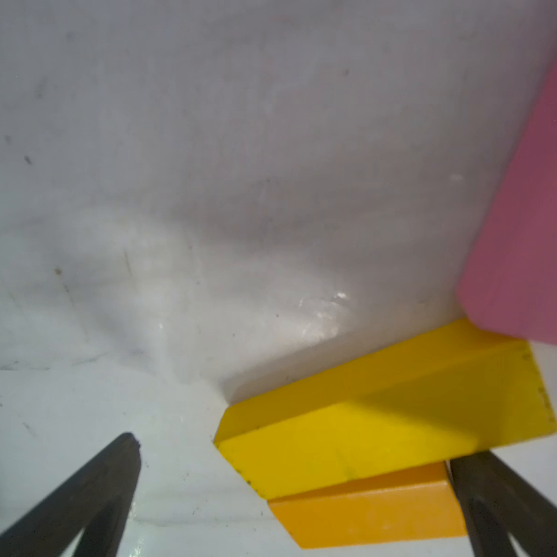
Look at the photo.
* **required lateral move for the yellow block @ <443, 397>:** Right.
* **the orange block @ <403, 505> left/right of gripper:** Right.
